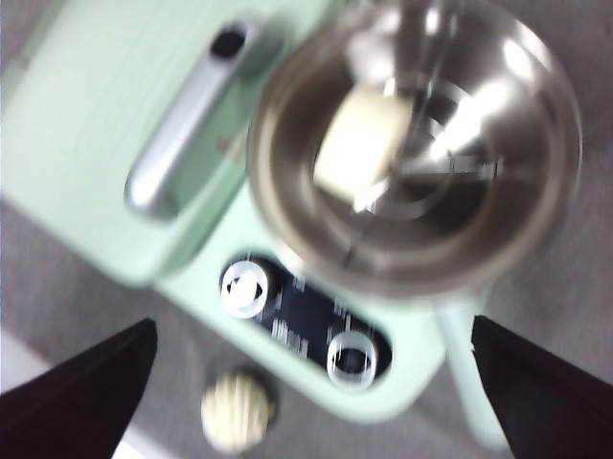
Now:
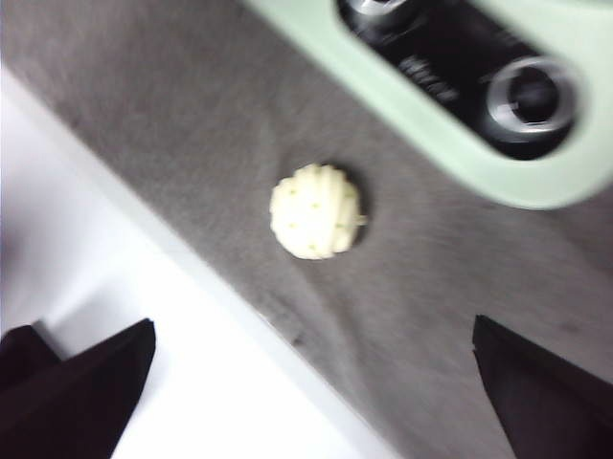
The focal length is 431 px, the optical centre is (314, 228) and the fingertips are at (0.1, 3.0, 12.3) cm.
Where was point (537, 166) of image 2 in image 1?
[359, 399]
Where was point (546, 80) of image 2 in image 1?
[357, 350]
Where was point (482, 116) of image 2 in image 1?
[327, 363]
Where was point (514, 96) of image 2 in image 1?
[339, 359]
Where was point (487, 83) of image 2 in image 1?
[327, 346]
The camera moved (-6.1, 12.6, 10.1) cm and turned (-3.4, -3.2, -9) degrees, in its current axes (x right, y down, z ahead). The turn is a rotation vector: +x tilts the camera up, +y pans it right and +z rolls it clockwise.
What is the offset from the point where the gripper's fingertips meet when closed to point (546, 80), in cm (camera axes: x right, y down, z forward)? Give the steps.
Same point in image 1: (357, 350)
Lens distortion: small
Without the rotation = (357, 350) rotated by (3.4, 3.2, 9) degrees = (363, 331)
Parallax in y = 331 − 80 = 251 px
Pixels from centre = 331 − 228 = 103 px
Depth = (focal length × move down − pixels from centre × move ahead) ÷ parallax = (431 × 12.6 − 103 × 10.1) ÷ 251 = (5430.6 − 1040.3) ÷ 251 = 4390.3 ÷ 251 = 17.5 cm
Right of the camera = (x − centre x) × depth ÷ focal length = (546 − 314) × 17.5 ÷ 431 = 9.4 cm
Down from the camera = (y − centre y) × depth ÷ focal length = (80 − 228) × 17.5 ÷ 431 = -6.0 cm
From the fingertips = (right, down, depth) − fingertips = (9.4, -6.0, 17.5) − (0.1, 3.0, 12.3) = (9.3, -9.0, 5.2) cm
Would closing now pinch that exact spot? no
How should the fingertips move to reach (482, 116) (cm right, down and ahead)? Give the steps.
Same point in image 1: (327, 363)
Lens distortion: small
Without the rotation = (327, 363) rotated by (3.4, 3.2, 9) degrees = (332, 338)
Parallax in y = 338 − 116 = 222 px
Pixels from centre = 338 − 228 = 110 px
Depth = (focal length × move down − pixels from centre × move ahead) ÷ parallax = (431 × 12.6 − 110 × 10.1) ÷ 222 = (5430.6 − 1111) ÷ 222 = 4319.6 ÷ 222 = 19.5 cm
Right of the camera = (x − centre x) × depth ÷ focal length = (482 − 314) × 19.5 ÷ 431 = 7.6 cm
Down from the camera = (y − centre y) × depth ÷ focal length = (116 − 228) × 19.5 ÷ 431 = -5.1 cm
From the fingertips = (right, down, depth) − fingertips = (7.6, -5.1, 19.5) − (0.1, 3.0, 12.3) = (7.5, -8.1, 7.2) cm
Would closing now pinch that exact spot? no
